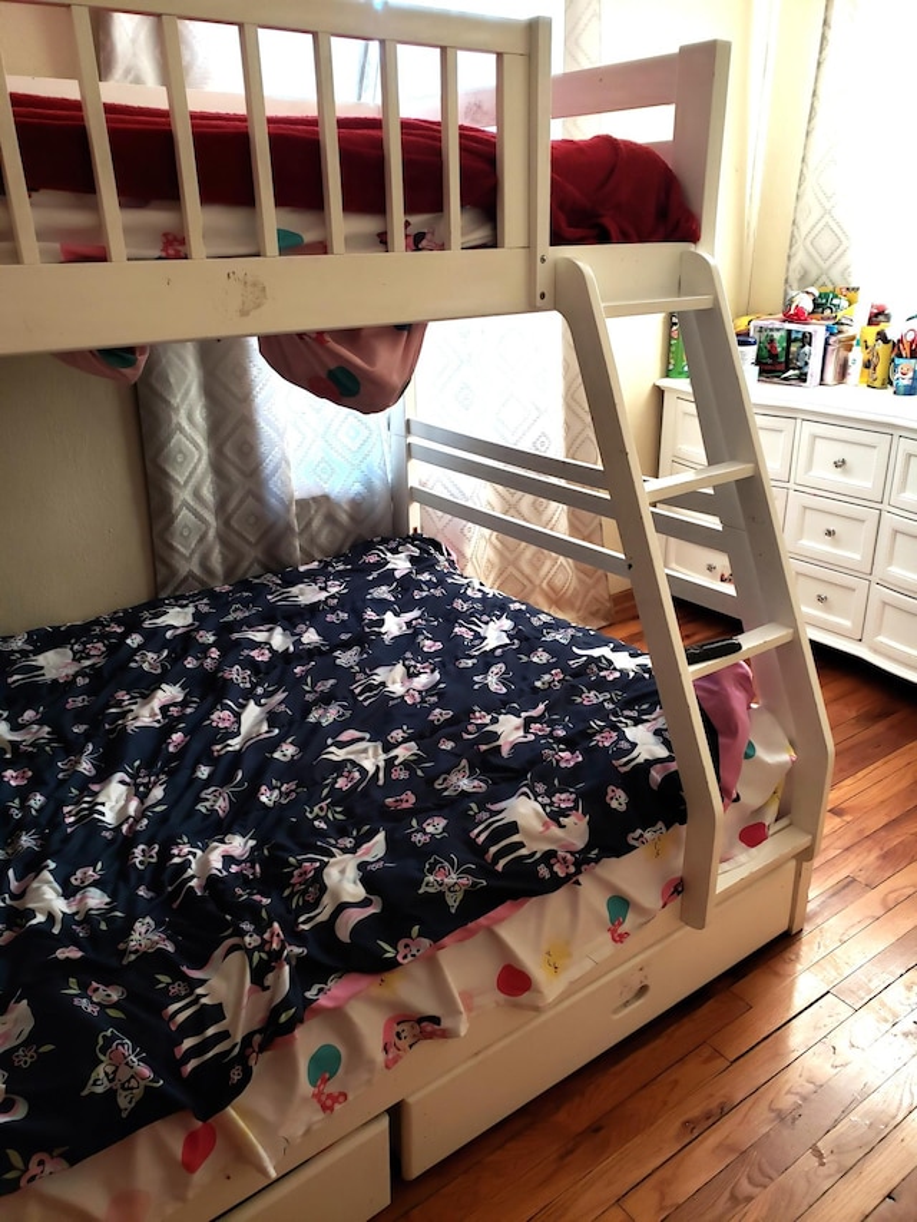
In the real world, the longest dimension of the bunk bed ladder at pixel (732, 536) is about 1.14m.
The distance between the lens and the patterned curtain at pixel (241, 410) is 3.26m.
